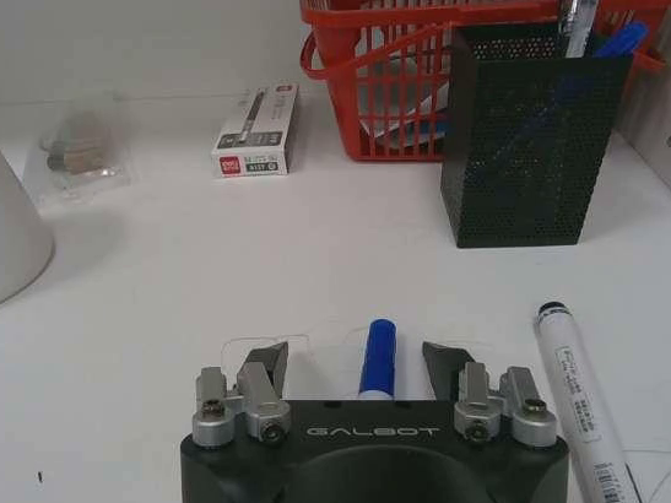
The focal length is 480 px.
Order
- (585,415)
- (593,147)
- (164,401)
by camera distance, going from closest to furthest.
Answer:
(585,415) → (164,401) → (593,147)

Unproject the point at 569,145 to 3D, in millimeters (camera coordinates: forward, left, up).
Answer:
(246, -120, 55)

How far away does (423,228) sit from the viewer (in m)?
0.31

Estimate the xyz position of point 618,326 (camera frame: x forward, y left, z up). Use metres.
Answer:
(0.235, -0.139, -0.037)

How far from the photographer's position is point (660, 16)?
296 millimetres

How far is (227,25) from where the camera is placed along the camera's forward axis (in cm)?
47.6

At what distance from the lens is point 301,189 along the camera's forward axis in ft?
1.17

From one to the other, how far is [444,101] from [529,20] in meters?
0.07

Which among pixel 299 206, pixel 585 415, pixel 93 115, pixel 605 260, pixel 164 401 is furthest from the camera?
pixel 93 115

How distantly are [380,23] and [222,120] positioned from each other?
22.1cm

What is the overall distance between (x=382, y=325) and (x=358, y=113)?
0.18 metres

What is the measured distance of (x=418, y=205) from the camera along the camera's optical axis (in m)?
0.33

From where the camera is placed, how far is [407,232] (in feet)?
1.00

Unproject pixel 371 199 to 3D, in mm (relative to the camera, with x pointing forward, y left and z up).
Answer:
(339, -25, 37)

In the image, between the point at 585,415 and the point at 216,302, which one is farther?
the point at 216,302

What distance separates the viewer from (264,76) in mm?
505

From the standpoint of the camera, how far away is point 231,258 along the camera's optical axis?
297 mm

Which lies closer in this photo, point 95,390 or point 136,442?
point 136,442

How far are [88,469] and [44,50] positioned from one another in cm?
48.6

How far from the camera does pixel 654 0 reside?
11.08 inches

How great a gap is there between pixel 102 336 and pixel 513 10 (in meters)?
0.29

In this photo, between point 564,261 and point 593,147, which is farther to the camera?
point 564,261

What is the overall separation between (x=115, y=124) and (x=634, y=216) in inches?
17.68
